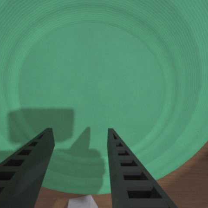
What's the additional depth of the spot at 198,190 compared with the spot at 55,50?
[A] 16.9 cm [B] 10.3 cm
[B] 10.3 cm

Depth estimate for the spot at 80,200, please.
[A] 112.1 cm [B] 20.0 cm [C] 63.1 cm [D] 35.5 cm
[B] 20.0 cm

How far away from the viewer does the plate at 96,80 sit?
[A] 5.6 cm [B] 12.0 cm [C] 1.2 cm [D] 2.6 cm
[B] 12.0 cm

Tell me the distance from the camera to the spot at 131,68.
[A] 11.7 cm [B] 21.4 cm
[A] 11.7 cm

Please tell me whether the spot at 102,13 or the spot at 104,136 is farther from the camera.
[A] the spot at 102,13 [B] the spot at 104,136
[B] the spot at 104,136

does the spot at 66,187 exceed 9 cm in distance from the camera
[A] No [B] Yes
[B] Yes

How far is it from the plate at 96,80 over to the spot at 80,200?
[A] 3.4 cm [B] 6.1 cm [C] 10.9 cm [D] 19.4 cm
[D] 19.4 cm

